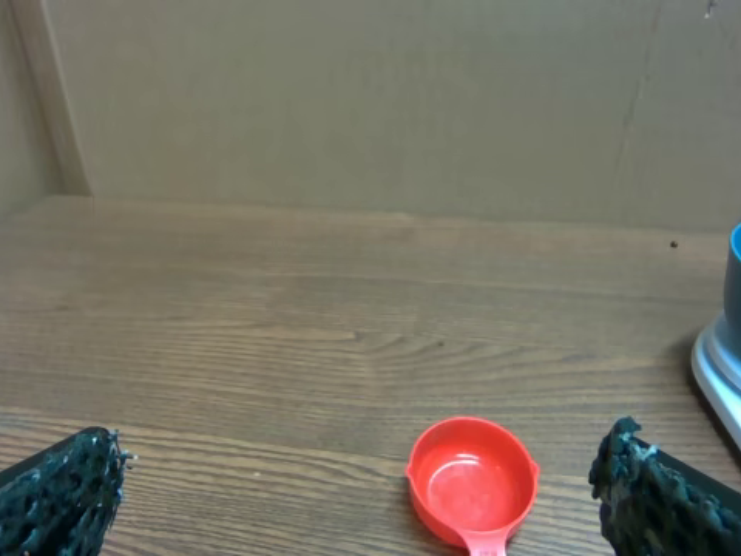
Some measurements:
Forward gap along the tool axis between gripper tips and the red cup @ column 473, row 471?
Approx. 133 millimetres.
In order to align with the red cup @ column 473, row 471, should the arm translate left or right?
Right.
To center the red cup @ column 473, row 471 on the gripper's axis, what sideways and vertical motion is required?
Right by 60 millimetres, down by 147 millimetres.
